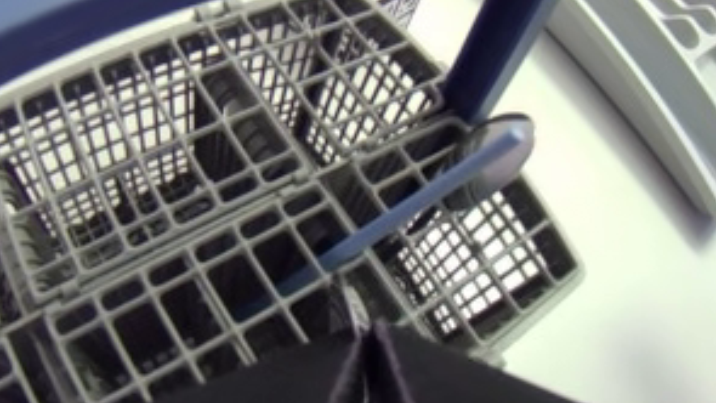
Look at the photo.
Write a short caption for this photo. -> Gripper above a grey cutlery basket
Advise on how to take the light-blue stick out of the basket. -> Grip it firmly by its exposed part and pull it gently along its length so that it doesn't catch on the grid.
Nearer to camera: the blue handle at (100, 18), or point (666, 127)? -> The blue handle at (100, 18).
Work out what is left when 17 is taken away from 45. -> Taking 17 away from 45 leaves 28.
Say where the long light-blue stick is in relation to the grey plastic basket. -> It is slanting through the grid on top of the basket, with one end sticking out above it.
